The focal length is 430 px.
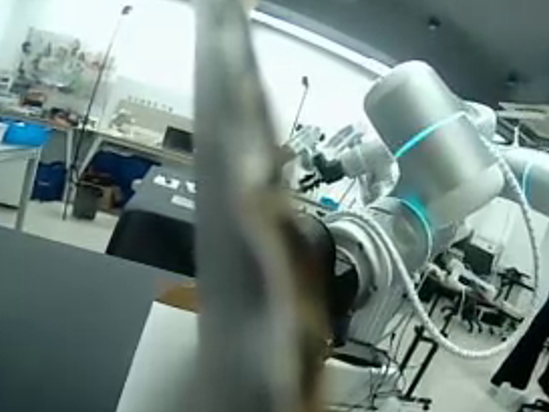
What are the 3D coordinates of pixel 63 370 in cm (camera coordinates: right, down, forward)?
(-19.3, 14.9, 33.3)

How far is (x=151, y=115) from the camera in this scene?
436.2 centimetres

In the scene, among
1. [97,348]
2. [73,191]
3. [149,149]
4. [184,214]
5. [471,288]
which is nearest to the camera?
[97,348]

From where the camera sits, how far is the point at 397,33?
15.339 feet

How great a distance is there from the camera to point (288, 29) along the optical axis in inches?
186.03

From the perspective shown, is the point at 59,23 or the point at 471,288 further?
the point at 59,23

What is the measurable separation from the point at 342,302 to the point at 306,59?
16.492 feet

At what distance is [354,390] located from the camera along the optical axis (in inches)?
65.75

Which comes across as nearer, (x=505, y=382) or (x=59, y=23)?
(x=505, y=382)

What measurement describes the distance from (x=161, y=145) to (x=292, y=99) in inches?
66.50

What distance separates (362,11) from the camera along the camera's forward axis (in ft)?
14.806

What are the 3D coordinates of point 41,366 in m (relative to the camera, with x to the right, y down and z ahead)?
(-0.213, 0.144, 0.324)

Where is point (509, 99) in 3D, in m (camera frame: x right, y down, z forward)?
(3.219, -1.542, 5.024)

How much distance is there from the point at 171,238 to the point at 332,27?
410.7 centimetres

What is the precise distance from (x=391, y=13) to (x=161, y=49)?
2.706 m

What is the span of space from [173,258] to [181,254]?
2.4 centimetres

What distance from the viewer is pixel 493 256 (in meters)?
4.135

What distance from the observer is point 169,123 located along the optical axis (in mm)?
4427

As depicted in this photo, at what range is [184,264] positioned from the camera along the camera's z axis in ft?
3.584

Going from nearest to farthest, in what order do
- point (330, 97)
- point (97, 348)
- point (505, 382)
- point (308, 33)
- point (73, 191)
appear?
point (97, 348) → point (505, 382) → point (73, 191) → point (308, 33) → point (330, 97)

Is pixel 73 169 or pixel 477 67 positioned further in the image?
pixel 477 67

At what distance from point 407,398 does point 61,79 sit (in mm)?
4434

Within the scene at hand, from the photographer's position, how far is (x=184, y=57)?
4.540 meters
